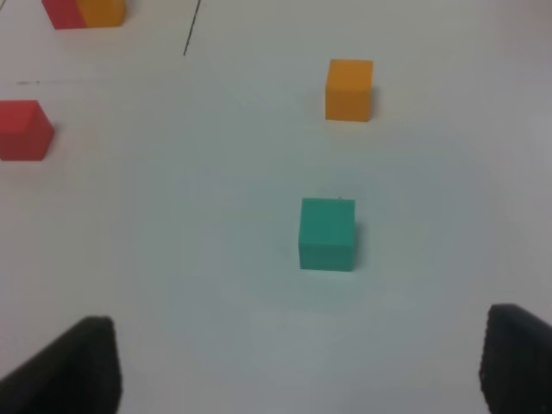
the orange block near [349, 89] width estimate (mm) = 41
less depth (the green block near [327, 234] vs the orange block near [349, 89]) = green block
